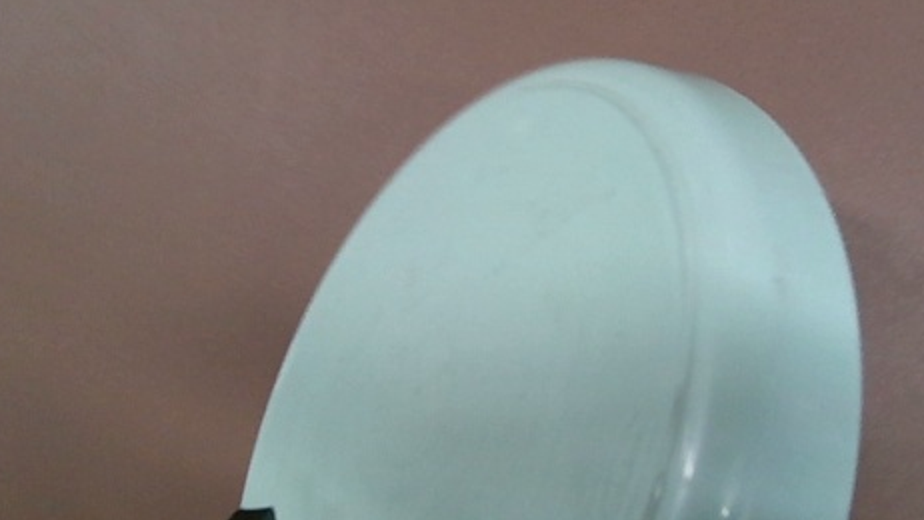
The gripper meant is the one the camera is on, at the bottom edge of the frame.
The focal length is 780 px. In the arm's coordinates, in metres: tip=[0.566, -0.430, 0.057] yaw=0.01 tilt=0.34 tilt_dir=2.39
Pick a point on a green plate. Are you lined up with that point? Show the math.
Green plate: pixel (575, 399)
Where the gripper would land: (511, 517)
Error right in the picture ≈ 0.023 m
Error up in the picture ≈ 0.028 m
Picture right, in the arm's axes = (cos(yaw), sin(yaw)) = (cos(0.01), sin(0.01)) = (1.000, 0.010)
Picture up, in the arm's axes = (-sin(yaw), cos(yaw)) = (-0.010, 1.000)
Move = error right × picture right + error up × picture up = 0.023 × (1.000, 0.010) + 0.028 × (-0.010, 1.000) = (0.023, 0.028) m
Target = tip + move = (0.566, -0.430) + (0.023, 0.028) = (0.589, -0.402) m
Distance to move = √(0.023² + 0.028²) = 0.036 m
Lined up (within 0.02 m)? 0.036 ≥ 0.02, so no
